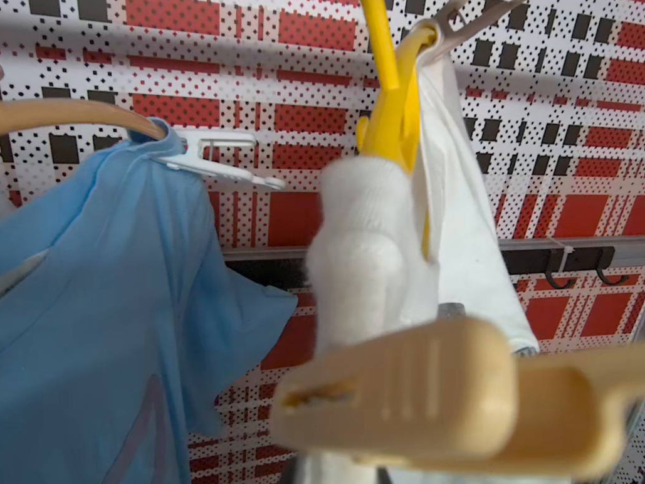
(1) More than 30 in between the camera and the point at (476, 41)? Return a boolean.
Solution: false
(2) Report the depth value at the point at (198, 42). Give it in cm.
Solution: ~33.7 cm
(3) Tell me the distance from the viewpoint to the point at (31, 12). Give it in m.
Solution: ~0.303 m
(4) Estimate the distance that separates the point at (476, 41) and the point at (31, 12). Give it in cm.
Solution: ~36.7 cm
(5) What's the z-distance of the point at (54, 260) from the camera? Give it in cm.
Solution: ~16.4 cm
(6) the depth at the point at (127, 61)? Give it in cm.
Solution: ~33.0 cm
